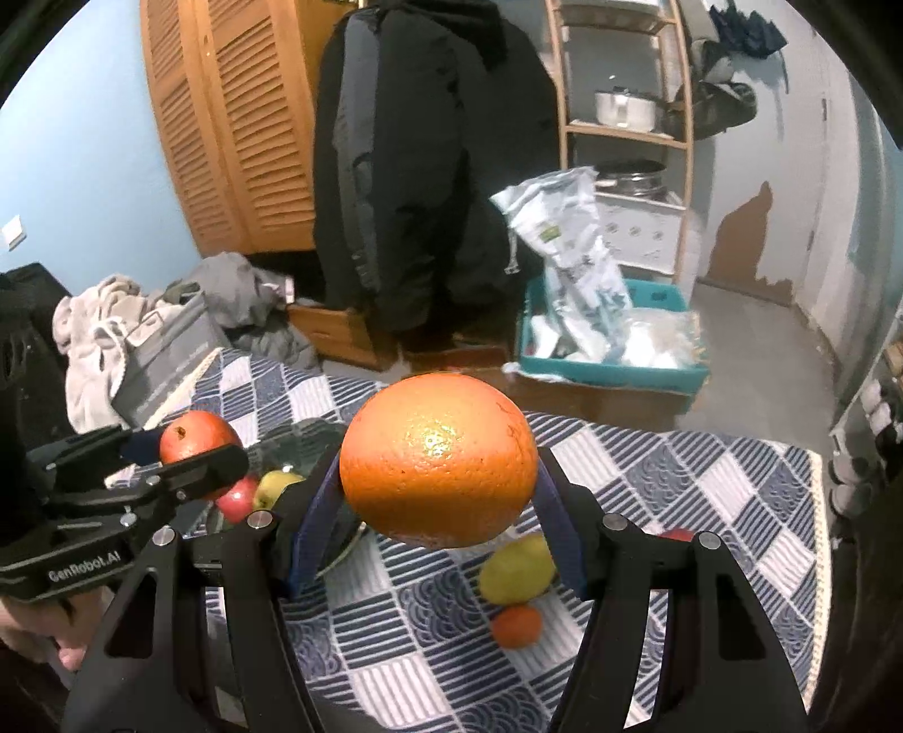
**Question:** Would the claim 'the larger orange near <437, 459> sits to the left of the red apple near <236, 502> from the camera's view' be a mistake?
**Answer:** yes

**Question:** Would the larger orange near <437, 459> need a longer hook than the red apple to pull it in to the camera?
**Answer:** no

**Question:** Were the two exactly the same model, which would appear tinier in this gripper's view, the red apple or the larger orange near <437, 459>?
**Answer:** the red apple

**Question:** Suppose the larger orange near <437, 459> is to be moved into the red apple's column of the photo. Is the needed shift toward the left?
**Answer:** yes

